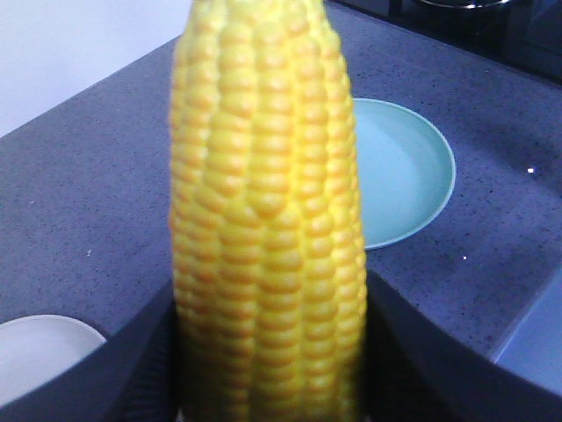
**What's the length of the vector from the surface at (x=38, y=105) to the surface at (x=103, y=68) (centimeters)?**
Around 10.8 cm

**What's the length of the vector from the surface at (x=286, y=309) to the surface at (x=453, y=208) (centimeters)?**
Around 38.7 cm

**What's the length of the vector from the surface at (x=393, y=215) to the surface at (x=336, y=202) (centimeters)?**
Around 34.8 cm

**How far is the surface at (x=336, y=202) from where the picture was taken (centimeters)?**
Around 9.1 cm

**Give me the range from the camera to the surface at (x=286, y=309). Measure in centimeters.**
Around 8.8 cm

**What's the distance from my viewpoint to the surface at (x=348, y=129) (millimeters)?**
Around 94 mm

